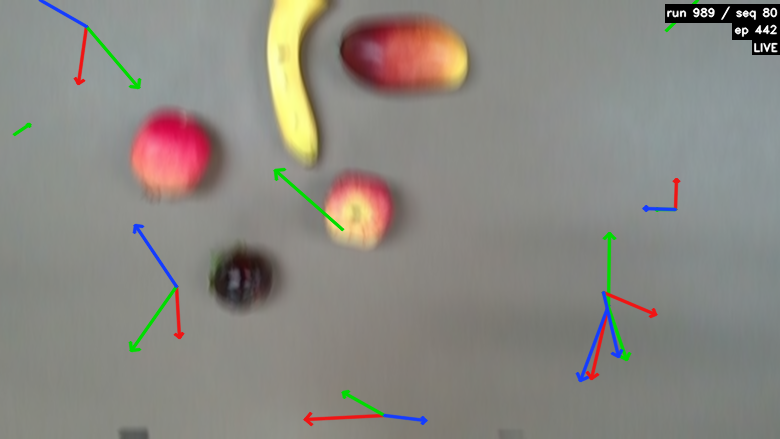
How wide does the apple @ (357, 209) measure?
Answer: 6.7 cm
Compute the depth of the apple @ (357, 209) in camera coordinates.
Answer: 56.1 cm
